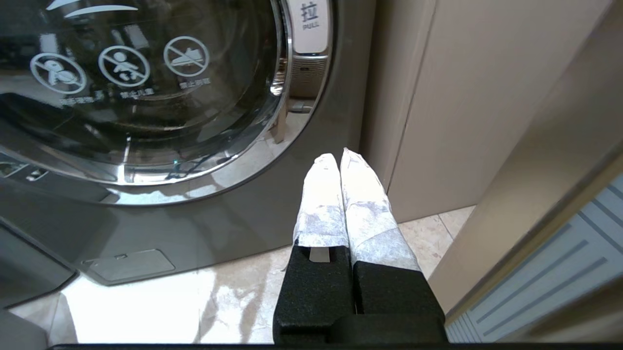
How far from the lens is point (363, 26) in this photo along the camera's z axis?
45.3 cm

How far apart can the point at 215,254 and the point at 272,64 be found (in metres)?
0.502

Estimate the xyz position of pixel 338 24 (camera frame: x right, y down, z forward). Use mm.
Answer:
(35, -205, 434)

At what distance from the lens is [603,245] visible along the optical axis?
0.552 ft

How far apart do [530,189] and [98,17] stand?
0.446m

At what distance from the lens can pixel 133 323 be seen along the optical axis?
2.397ft

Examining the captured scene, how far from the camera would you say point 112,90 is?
416 millimetres

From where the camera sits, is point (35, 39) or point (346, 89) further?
point (346, 89)

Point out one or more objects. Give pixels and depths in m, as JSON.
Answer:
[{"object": "beige cabinet wall", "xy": [462, 121], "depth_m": 0.614}]

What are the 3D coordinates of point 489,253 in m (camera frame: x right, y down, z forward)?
(0.140, 0.063, 0.249)

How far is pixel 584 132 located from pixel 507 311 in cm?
17.1

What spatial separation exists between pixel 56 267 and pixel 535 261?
929 mm

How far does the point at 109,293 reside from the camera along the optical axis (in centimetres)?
77.2

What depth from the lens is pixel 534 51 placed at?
528 millimetres

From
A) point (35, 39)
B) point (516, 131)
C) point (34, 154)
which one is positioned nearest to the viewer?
point (35, 39)

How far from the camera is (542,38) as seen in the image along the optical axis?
0.512m

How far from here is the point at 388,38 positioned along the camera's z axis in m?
0.509

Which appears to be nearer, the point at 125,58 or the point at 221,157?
the point at 125,58
